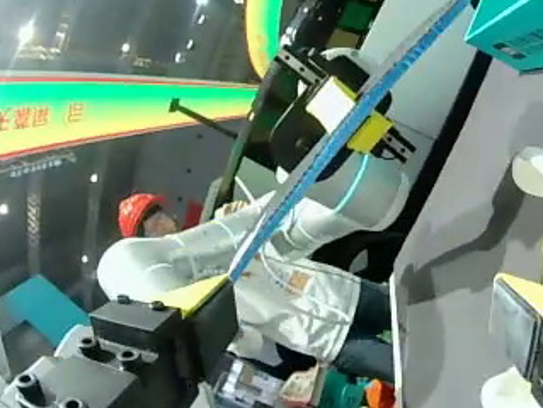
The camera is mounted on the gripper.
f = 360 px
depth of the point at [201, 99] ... 252.7in.
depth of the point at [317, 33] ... 103.6in.
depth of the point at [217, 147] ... 258.5in.
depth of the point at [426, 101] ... 92.4in.
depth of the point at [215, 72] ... 247.1in.
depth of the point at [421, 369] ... 20.9in.
